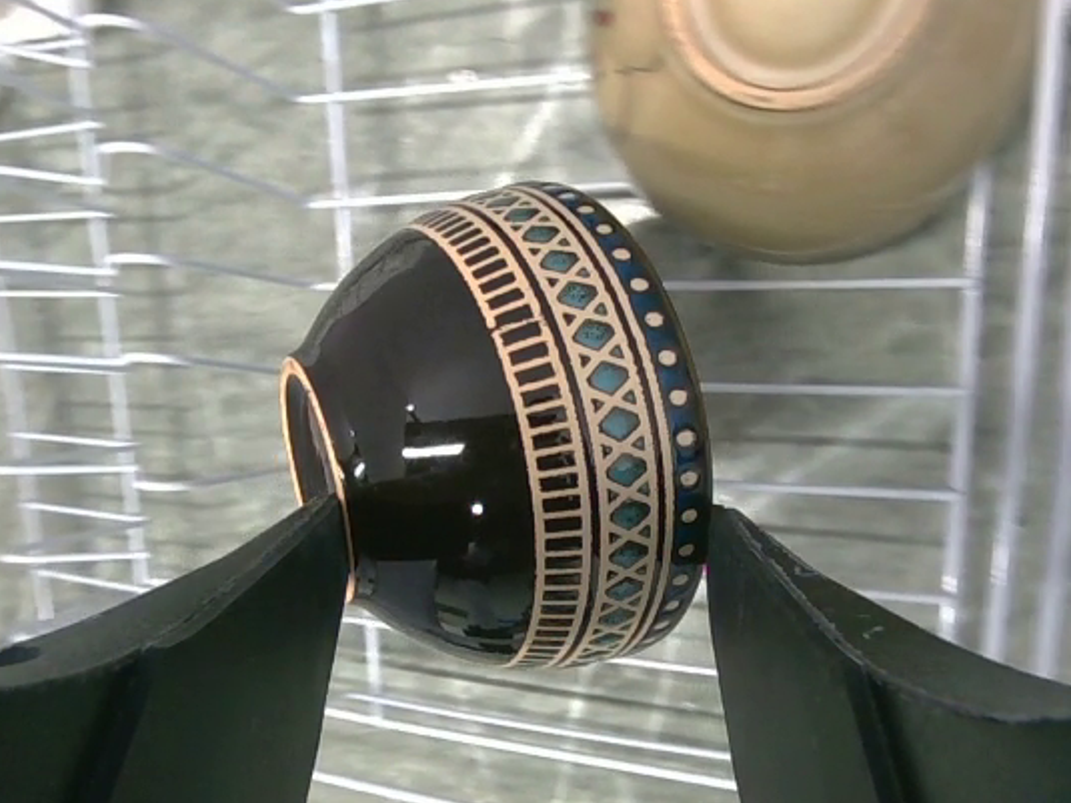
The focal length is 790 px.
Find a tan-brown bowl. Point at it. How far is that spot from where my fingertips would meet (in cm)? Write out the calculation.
Where the fingertips would meet: at (532, 521), depth ≈ 14.9 cm
Tan-brown bowl: at (799, 93), depth ≈ 15.6 cm
Ahead = object depth - fingertip depth = 15.6 - 14.9 = 0.7 cm
Right of the fingertips ≈ 5.3 cm
Down from the fingertips ≈ -8.5 cm
Straight-line distance = √(ahead² + right² + down²) = √(0.7² + 5.3² + (-8.5)²) = 10.0 cm
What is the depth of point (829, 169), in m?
0.17
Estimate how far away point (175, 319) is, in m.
0.32
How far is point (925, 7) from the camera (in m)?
0.15
